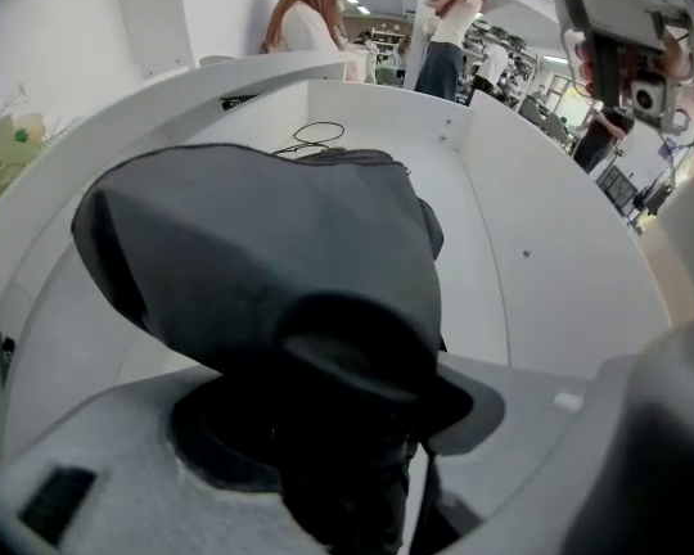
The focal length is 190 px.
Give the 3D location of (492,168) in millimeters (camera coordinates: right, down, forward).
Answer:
(183, -130, 186)

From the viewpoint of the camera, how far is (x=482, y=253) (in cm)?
17.9

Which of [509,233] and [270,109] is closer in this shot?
[509,233]

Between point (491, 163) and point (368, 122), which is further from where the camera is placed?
point (368, 122)

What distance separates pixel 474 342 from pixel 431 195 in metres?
0.171

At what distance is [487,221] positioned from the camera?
19.4 centimetres

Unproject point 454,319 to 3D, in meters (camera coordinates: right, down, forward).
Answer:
(0.087, 0.035, 0.146)

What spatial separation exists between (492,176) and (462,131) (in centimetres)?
15.2

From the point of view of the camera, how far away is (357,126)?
0.293 m

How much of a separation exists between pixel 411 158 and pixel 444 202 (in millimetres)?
101

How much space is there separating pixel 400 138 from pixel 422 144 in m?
0.041

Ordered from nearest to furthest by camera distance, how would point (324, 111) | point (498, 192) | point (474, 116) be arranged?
1. point (498, 192)
2. point (474, 116)
3. point (324, 111)

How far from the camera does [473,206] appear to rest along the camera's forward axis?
0.702ft

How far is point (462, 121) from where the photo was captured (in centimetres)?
24.3

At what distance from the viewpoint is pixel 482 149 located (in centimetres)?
20.8

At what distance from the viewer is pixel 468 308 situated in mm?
150

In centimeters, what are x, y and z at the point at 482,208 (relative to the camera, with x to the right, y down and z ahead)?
(17.3, -8.3, 20.7)

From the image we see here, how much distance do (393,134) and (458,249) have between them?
25.7 cm

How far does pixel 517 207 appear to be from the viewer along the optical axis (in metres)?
0.144

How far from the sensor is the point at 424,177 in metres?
0.231

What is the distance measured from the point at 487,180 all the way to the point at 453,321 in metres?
0.190

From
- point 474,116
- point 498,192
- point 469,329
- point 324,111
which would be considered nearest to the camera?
point 469,329
